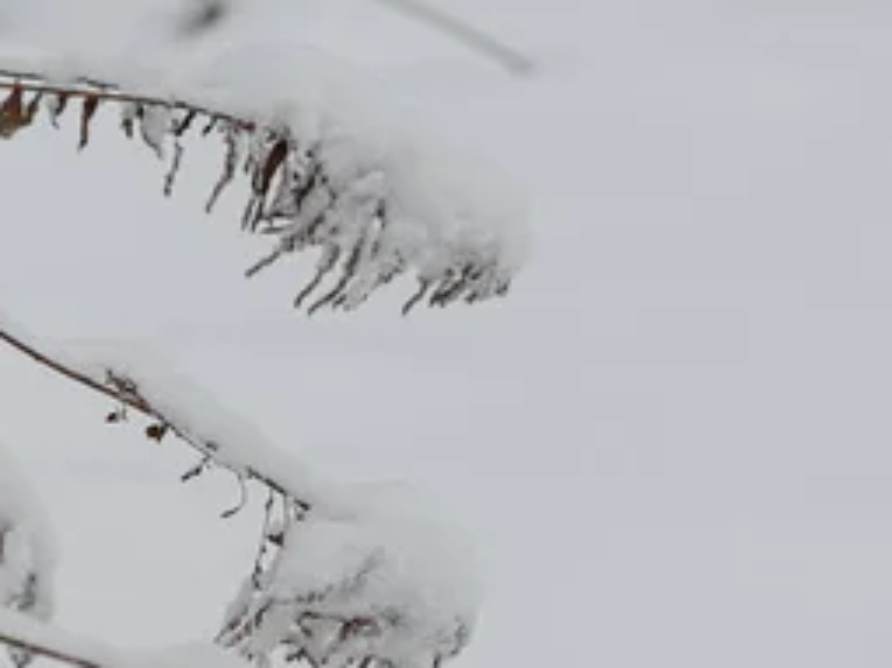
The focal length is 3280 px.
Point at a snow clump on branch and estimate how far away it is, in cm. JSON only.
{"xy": [313, 176], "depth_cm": 115.5}
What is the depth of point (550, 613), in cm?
169.4
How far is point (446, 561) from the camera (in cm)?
117.8
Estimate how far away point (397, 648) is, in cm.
117.8
